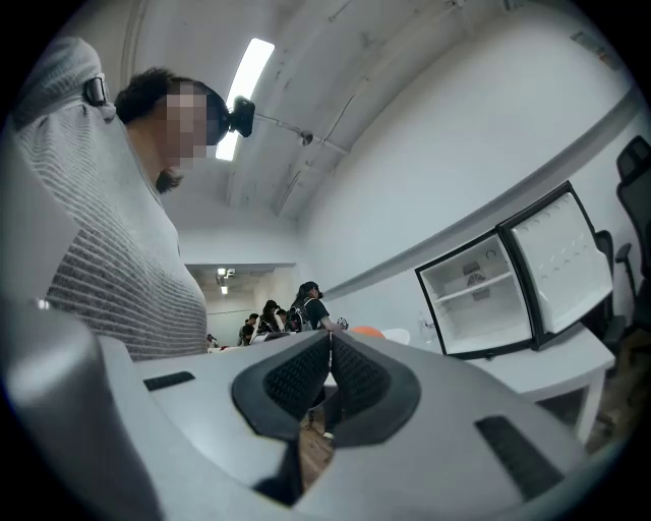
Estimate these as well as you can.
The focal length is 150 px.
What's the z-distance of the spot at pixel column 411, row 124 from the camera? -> 116.3 cm
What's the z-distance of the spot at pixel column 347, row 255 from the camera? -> 199.2 cm
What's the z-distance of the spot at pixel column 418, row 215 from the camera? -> 124.7 cm
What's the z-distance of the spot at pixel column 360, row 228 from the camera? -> 180.5 cm
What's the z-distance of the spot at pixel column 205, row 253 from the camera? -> 198.7 cm
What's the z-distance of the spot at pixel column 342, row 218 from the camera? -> 205.9 cm
